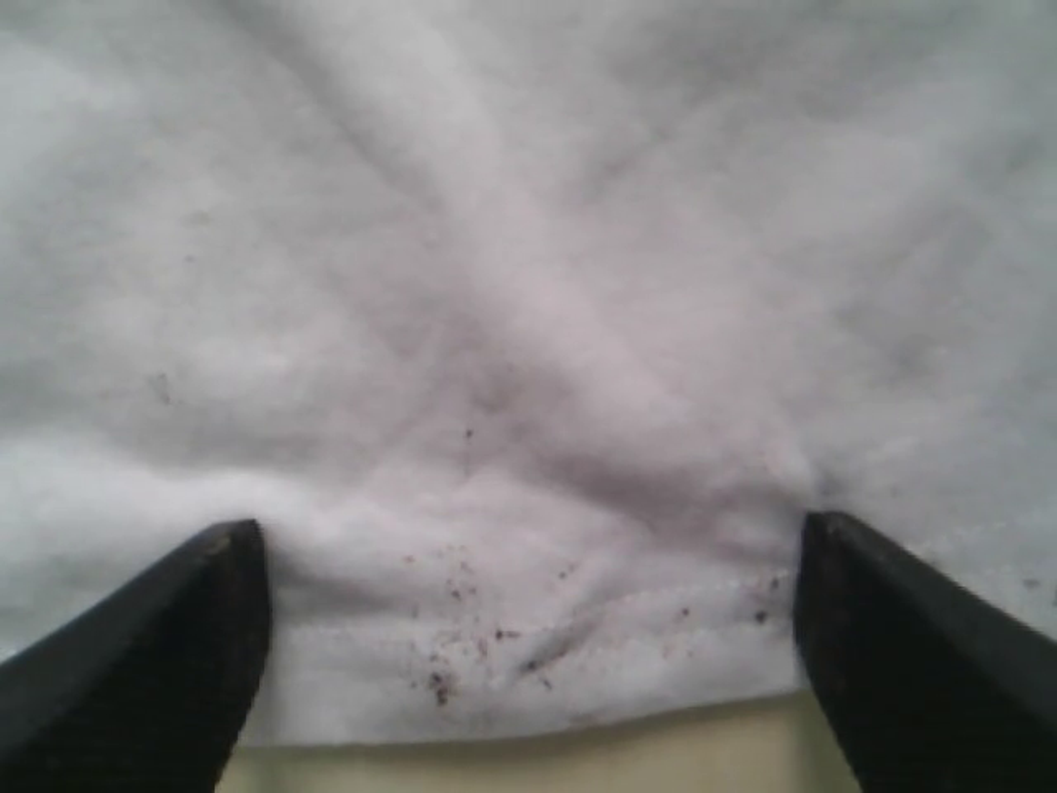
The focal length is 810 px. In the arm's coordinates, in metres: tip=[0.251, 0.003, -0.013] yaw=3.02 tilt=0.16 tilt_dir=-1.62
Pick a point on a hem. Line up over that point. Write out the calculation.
Hem: pixel (497, 663)
Going straight down, the gripper lands at: (536, 576)
Error right in the picture ≈ -0.005 m
Error up in the picture ≈ -0.013 m
Picture right, in the arm's axes = (cos(yaw), sin(yaw)) = (cos(3.02), sin(3.02)) = (-0.993, 0.121)
Picture up, in the arm's axes = (-sin(yaw), cos(yaw)) = (-0.121, -0.993)
Move = error right · picture right + error up · picture up = -0.005 · (-0.993, 0.121) + (-0.013) · (-0.121, -0.993) = (0.007, 0.012) m
Target = tip + move = (0.251, 0.003) + (0.007, 0.012) = (0.258, 0.015) m
Length of the move = √(0.007² + 0.012²) = 0.014 m
Lined up before the move (within 0.02 m)? 0.014 < 0.02, so yes
